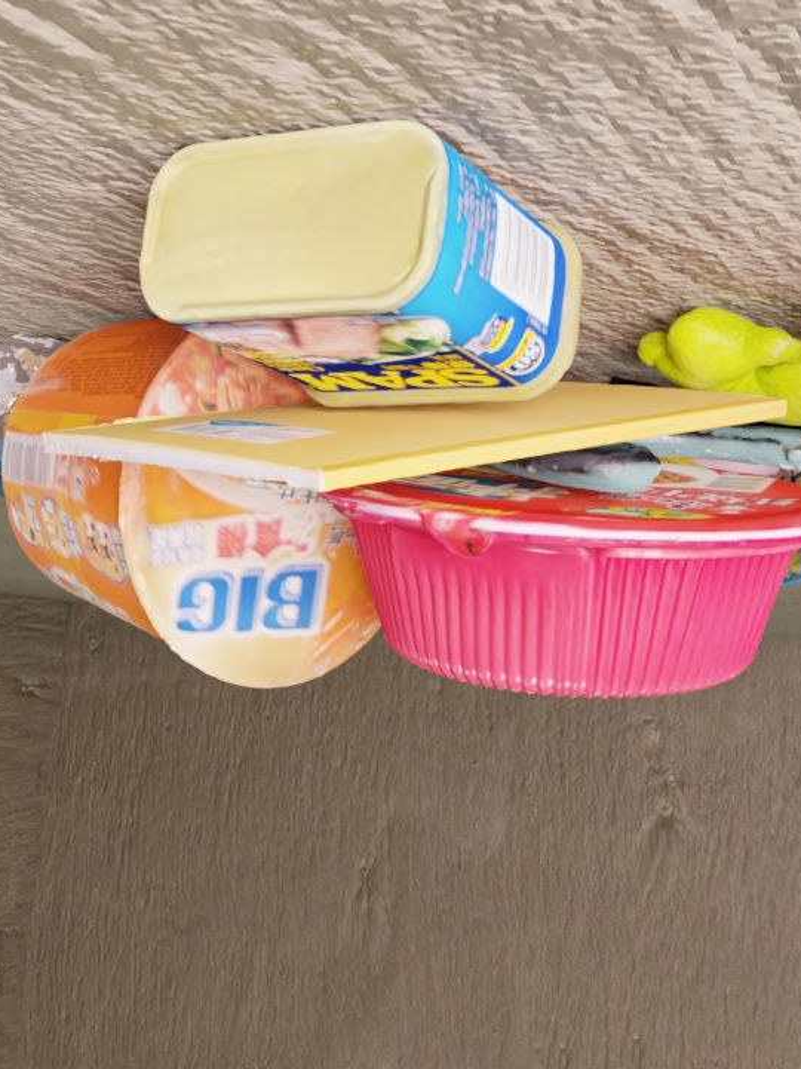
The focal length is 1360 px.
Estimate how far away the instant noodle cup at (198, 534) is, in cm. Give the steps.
Edges: (8, 520), (348, 520)
Real size ≈ 13.7 cm
Apparent size = 348 − 8 = 340 px
Distance = focal length × real size / apparent size = 1360 × 13.7 / 340 = 54.8 cm
